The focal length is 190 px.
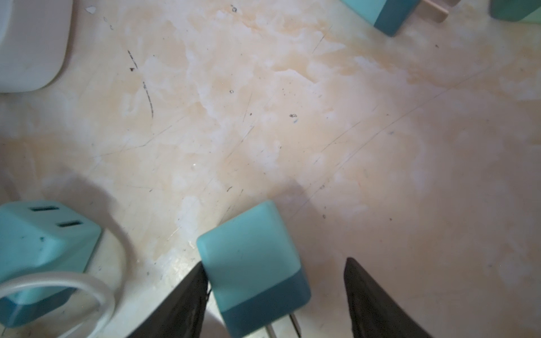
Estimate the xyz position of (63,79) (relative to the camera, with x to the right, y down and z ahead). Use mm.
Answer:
(-141, -53, 126)

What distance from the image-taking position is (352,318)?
3.34 inches

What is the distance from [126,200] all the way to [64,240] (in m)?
0.030

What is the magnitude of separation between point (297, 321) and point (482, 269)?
0.101 m

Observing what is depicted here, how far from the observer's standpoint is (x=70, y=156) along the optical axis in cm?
12.2

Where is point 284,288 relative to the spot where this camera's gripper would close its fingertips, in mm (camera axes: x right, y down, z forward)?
(6, 1, -10)

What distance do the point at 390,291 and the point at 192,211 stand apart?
0.389ft

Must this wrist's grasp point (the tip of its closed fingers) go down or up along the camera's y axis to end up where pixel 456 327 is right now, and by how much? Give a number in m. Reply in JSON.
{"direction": "down", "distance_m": 0.029}

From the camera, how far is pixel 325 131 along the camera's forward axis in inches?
4.42

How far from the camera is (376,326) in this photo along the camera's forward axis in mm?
67

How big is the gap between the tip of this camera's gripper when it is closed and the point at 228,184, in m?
0.051

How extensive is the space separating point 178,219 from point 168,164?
32mm

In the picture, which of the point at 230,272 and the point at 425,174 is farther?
the point at 425,174

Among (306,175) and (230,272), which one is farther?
(306,175)

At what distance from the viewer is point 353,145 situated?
11.0cm

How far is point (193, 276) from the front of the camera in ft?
0.270

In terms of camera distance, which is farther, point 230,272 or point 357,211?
point 357,211

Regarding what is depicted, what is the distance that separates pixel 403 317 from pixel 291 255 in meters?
0.043

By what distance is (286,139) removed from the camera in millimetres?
113

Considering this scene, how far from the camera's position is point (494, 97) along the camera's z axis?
10.7 cm

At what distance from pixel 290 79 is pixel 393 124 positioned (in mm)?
65

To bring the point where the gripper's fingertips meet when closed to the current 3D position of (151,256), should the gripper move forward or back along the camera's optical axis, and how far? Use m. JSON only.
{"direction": "forward", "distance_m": 0.019}

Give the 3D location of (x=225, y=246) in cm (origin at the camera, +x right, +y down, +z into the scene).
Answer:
(-2.2, 3.5, 8.8)

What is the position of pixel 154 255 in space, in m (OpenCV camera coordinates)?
(-0.072, 0.051, 0.113)

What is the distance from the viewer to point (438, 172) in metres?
0.105
